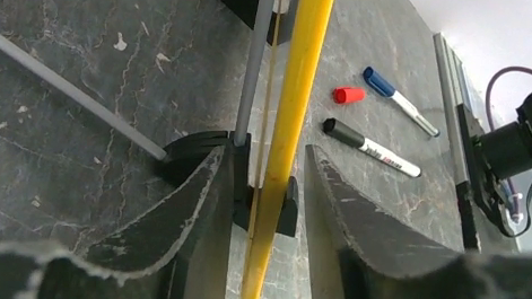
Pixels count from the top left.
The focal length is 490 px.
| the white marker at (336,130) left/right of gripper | right |
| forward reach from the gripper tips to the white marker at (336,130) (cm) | 12.0 |
